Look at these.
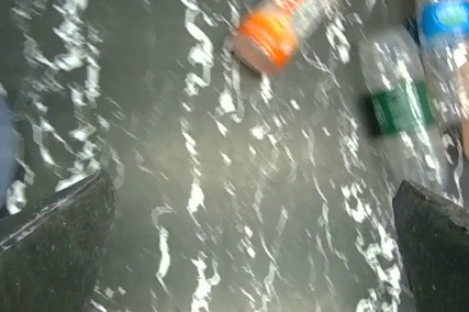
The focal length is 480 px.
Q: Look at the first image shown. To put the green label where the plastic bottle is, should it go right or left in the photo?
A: left
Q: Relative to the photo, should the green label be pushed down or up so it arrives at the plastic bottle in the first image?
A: up
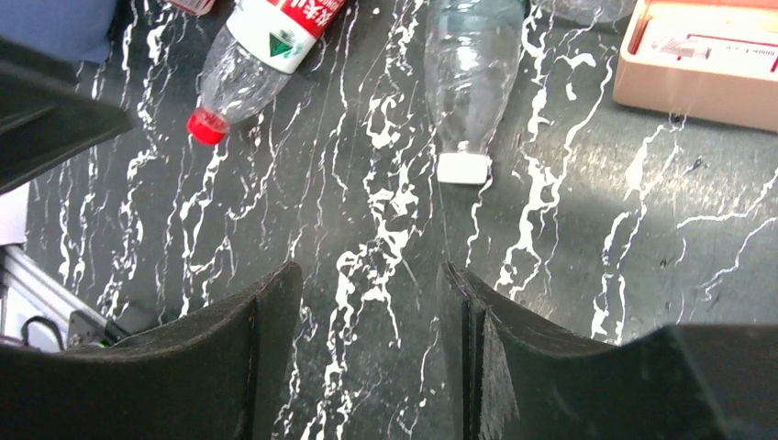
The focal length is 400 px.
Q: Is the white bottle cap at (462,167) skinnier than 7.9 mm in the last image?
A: nope
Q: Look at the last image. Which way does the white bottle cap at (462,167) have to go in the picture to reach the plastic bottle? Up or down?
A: up
